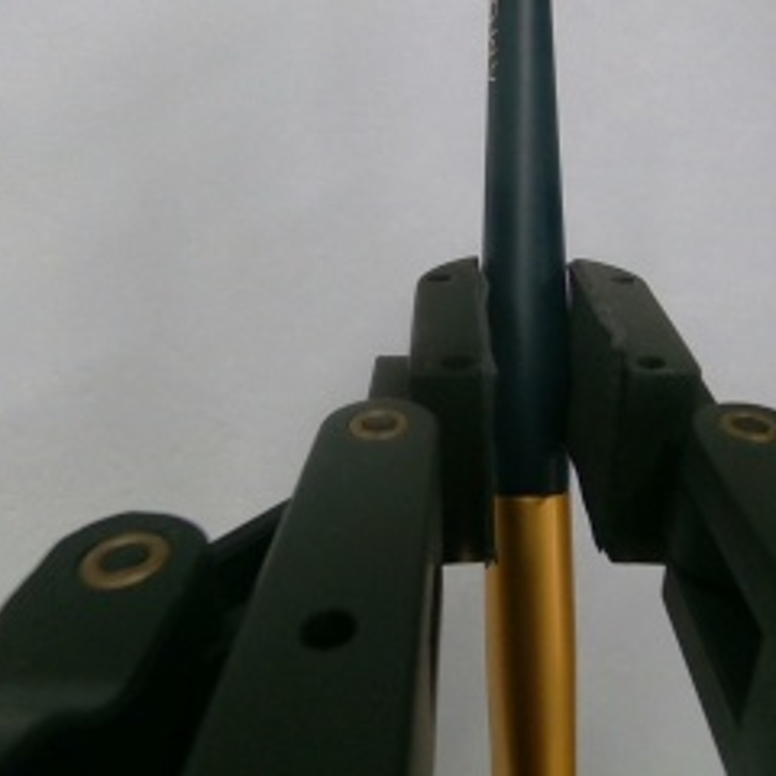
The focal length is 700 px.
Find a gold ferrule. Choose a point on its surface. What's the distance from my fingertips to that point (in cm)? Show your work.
Where the fingertips would meet: at (516, 357), depth ≈ 10.8 cm
Gold ferrule: at (528, 590), depth ≈ 9.8 cm
Forward = object depth - fingertip depth = 9.8 - 10.8 = -1.0 cm
Right of the fingertips ≈ 0.1 cm
Down from the fingertips ≈ 3.3 cm
Total distance = √(forward² + right² + down²) = √((-1.0)² + 0.1² + 3.3²) = 3.4 cm
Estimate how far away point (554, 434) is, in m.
0.101
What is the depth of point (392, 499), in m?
0.066
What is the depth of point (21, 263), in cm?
17.8
